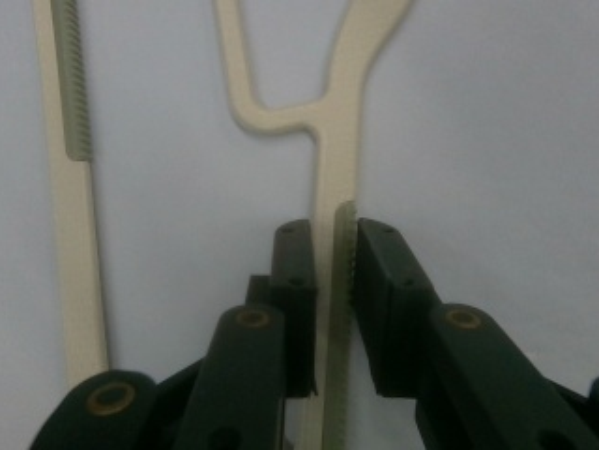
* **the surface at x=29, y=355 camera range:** 11.7 cm.
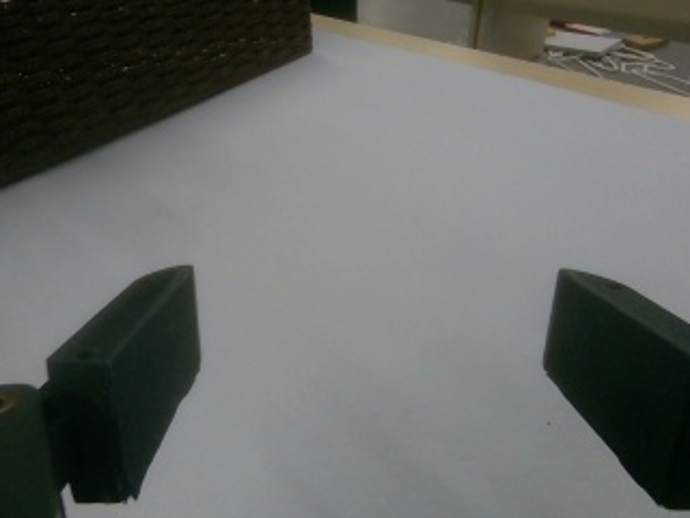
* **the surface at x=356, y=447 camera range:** 19.7 cm.
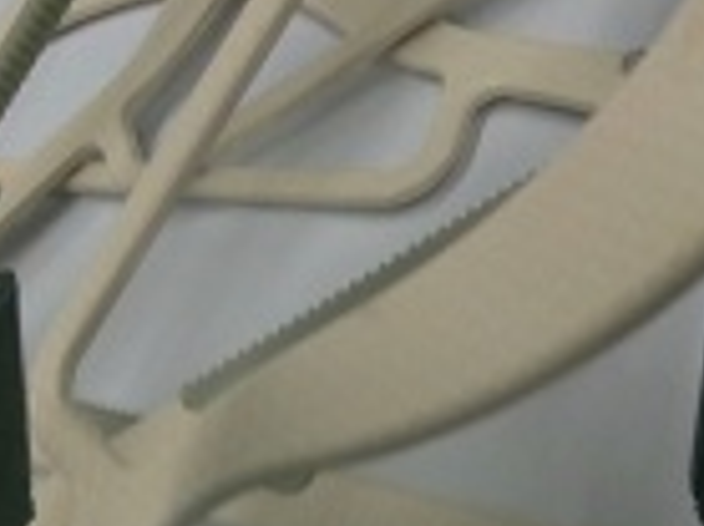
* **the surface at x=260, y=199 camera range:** 19.1 cm.
